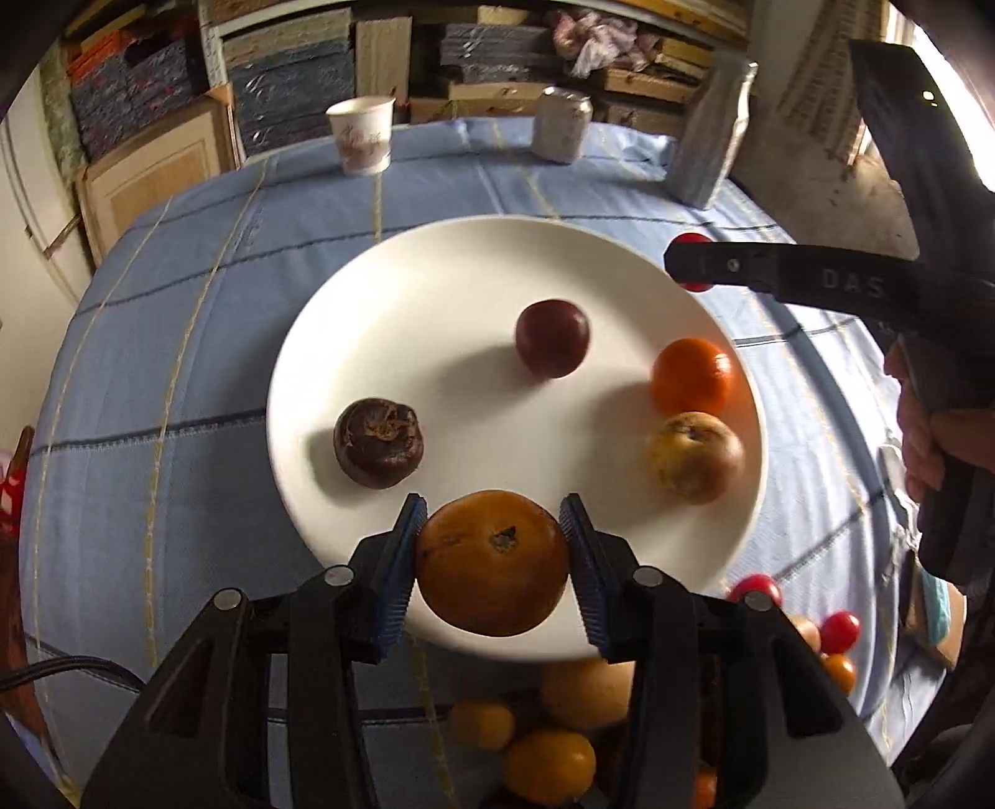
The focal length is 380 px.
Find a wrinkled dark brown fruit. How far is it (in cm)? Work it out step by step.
Position in the image: (378, 442)
Edges: (365, 398), (391, 487)
Apparent span = √((391 - 365)² + (487 - 398)²) = 93 px
Actual span ≈ 4.0 cm
Distance = focal length · actual span / apparent span = 380 · 4.0 / 93 = 16.3 cm
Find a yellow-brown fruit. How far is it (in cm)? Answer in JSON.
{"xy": [697, 458], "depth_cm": 14.7}
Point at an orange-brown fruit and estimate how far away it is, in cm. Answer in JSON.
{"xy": [492, 561], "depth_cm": 9.1}
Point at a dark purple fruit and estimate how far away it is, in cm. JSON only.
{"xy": [552, 338], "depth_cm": 18.0}
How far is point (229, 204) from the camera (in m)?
0.322
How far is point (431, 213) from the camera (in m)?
0.302
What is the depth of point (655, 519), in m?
0.167
